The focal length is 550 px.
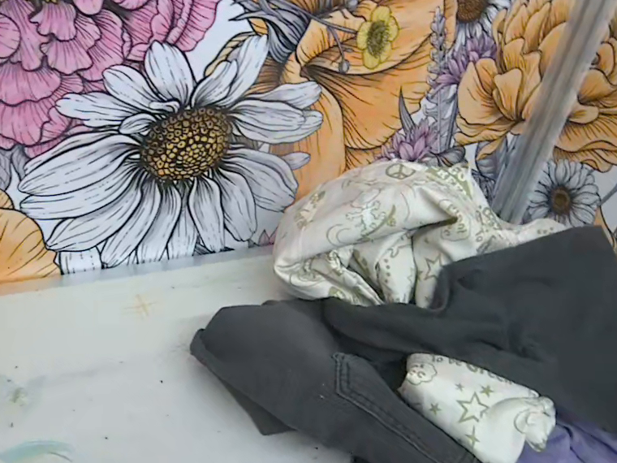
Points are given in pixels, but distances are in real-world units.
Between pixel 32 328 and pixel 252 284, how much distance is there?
233mm

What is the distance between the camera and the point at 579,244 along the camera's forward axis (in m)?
0.543

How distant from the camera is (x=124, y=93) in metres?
0.560

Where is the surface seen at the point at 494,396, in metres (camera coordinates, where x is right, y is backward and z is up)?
(0.145, -0.419, -0.122)

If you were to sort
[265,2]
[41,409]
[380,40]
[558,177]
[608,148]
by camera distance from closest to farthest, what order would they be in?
[41,409] < [265,2] < [380,40] < [608,148] < [558,177]

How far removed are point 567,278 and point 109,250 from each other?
49.8cm

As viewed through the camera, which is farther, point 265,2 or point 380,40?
point 380,40

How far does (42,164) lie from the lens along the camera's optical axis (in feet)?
1.814

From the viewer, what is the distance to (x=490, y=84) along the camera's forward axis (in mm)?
802

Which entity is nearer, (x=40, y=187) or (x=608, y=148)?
(x=40, y=187)

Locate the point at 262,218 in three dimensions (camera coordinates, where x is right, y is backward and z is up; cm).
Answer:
(-6.0, -71.7, 1.4)

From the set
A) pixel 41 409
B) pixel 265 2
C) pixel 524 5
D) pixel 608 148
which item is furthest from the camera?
pixel 608 148

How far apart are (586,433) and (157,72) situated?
0.535 meters

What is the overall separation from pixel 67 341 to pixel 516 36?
67.7cm

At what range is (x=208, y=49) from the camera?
1.894 feet

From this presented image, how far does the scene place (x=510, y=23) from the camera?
0.762 metres

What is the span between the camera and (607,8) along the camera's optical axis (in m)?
0.786

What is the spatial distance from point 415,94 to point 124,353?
476 mm

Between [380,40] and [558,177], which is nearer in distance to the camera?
[380,40]

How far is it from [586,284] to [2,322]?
0.575 meters

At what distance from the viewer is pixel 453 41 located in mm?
728

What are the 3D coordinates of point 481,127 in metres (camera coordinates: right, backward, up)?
(0.261, -0.837, 0.145)

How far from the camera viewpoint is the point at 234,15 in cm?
57.3
